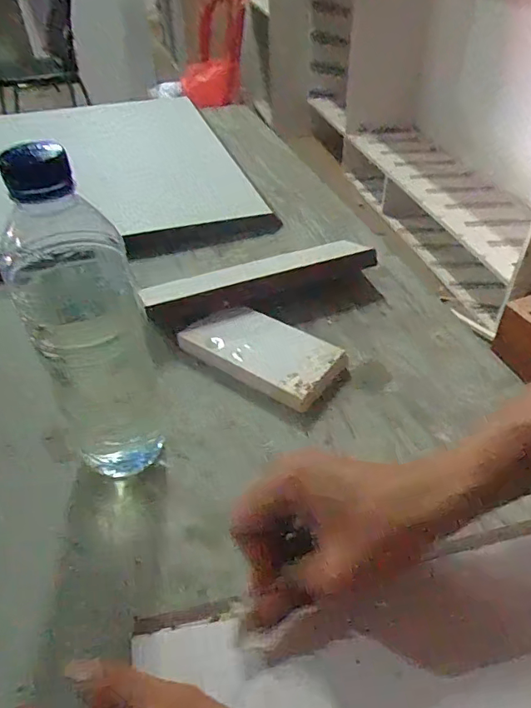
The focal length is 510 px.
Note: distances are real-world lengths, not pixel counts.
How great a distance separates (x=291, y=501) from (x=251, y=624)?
0.07m

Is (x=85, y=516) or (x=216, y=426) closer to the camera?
(x=85, y=516)

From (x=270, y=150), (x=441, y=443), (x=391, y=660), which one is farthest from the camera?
(x=270, y=150)

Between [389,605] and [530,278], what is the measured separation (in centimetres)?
145.7

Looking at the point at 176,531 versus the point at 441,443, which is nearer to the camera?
the point at 176,531

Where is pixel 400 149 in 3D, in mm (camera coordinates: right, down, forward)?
(600, -906, 2274)

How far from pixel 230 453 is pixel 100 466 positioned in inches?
3.83

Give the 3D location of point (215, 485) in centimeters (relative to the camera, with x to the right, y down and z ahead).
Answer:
(-3.6, 9.5, 37.1)

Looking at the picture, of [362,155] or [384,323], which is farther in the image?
[362,155]

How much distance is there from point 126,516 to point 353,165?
242.7cm

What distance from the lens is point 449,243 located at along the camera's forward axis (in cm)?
205.9

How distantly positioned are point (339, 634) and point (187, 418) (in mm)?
201

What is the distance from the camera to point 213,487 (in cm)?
36.9

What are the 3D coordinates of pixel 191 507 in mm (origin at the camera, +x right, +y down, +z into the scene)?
(-52, 107, 358)

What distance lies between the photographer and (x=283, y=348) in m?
0.45

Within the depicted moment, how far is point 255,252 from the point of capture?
62.0 cm

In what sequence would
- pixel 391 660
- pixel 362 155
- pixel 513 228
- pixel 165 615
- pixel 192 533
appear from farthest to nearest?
pixel 362 155, pixel 513 228, pixel 192 533, pixel 165 615, pixel 391 660

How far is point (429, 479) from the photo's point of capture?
0.881 feet

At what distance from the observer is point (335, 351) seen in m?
0.45

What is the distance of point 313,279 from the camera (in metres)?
0.51

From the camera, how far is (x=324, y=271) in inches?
20.09

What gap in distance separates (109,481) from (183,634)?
132 mm

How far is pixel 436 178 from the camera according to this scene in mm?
2038
